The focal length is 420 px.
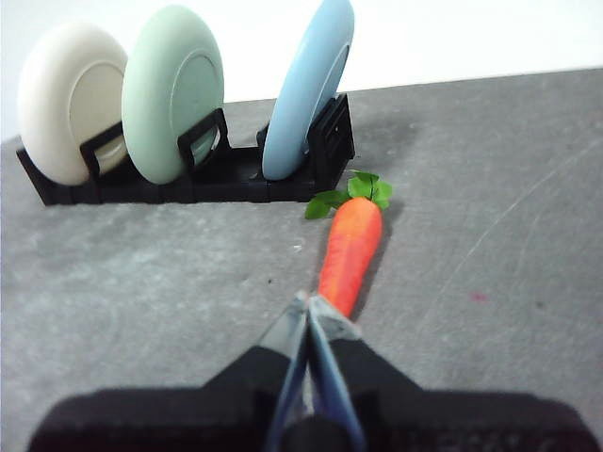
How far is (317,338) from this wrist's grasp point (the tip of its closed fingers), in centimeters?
3.1

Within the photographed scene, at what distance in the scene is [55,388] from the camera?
29.3cm

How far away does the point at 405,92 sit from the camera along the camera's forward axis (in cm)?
70.0

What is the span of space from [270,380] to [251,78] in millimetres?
807

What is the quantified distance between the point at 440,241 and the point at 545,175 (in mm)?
143

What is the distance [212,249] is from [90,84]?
261 mm

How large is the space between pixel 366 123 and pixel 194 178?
263 mm

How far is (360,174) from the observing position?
39.0cm

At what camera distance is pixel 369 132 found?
1.928 ft

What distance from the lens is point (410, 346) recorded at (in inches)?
10.61

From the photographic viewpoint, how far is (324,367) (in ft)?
0.313

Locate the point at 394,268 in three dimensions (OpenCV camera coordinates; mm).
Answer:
(67, 35, 335)

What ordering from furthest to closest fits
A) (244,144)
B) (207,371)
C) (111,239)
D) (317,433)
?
(244,144)
(111,239)
(207,371)
(317,433)

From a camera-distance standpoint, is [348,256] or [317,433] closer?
[317,433]

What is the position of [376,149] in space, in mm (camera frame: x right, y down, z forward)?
(85, -95, 536)

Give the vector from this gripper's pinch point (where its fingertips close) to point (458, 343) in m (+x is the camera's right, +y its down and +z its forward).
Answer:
(0.093, 0.048, 0.131)

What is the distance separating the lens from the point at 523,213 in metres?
0.364

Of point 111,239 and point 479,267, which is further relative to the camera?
point 111,239

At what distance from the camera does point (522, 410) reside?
0.182 ft

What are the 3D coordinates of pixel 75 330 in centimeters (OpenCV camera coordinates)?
(-18.6, 8.5, 34.0)

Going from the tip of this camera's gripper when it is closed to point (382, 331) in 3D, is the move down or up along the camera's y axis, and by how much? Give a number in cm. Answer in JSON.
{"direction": "down", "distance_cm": 4.6}

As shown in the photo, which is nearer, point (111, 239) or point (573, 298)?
point (573, 298)

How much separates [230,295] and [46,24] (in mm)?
844

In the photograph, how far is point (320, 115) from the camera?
1.414 ft

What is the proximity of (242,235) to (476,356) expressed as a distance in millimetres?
242

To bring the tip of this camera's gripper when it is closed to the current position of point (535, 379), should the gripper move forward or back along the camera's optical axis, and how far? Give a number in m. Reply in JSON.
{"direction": "forward", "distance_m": 0.101}

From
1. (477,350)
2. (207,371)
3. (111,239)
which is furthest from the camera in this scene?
(111,239)
